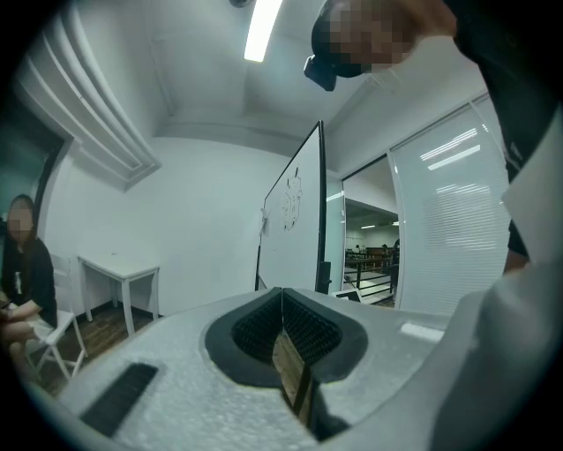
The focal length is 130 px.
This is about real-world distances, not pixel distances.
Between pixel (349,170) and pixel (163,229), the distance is 2.85 m.
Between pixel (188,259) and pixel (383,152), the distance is 2.85 m.
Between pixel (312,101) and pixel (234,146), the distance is 1.60 m.
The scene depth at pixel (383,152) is 1.38 m.
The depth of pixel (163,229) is 1.37 m.
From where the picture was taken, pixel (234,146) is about 1.79 m away.
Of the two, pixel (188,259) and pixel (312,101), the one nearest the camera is pixel (188,259).
